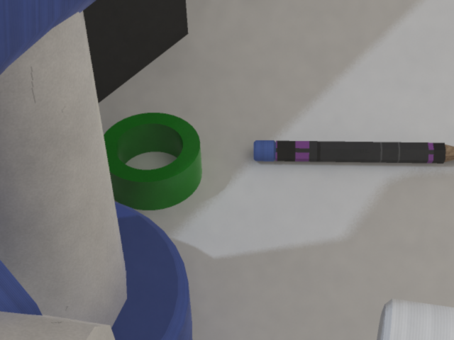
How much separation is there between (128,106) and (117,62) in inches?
0.95

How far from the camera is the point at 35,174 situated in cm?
27.8

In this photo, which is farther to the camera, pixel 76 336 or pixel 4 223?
pixel 4 223

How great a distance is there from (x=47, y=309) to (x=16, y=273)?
23 millimetres

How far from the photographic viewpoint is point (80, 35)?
271 mm

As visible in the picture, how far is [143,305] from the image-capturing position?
35.7cm

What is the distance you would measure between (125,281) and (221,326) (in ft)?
0.18

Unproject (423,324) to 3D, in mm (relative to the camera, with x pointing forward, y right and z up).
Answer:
(206, 43, -34)

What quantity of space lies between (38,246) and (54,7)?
8.9 centimetres

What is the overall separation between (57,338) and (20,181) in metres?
0.08

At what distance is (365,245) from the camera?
421mm

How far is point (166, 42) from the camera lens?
524mm

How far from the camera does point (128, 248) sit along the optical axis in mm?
378

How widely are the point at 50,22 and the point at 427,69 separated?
30.8cm

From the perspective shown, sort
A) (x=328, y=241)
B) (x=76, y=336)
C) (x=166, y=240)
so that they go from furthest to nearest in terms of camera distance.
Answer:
(x=328, y=241)
(x=166, y=240)
(x=76, y=336)

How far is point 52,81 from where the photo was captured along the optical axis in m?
0.26

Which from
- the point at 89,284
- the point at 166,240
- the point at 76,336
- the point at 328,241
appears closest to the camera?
the point at 76,336

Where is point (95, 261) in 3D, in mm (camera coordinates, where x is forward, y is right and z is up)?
(321, -45, -32)

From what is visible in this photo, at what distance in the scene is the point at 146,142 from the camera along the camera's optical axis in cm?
46.3

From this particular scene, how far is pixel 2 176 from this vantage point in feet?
0.90

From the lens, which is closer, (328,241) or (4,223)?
(4,223)

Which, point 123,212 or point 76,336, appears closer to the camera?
point 76,336

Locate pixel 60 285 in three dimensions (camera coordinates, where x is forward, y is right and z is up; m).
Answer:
(0.314, -0.056, -0.039)
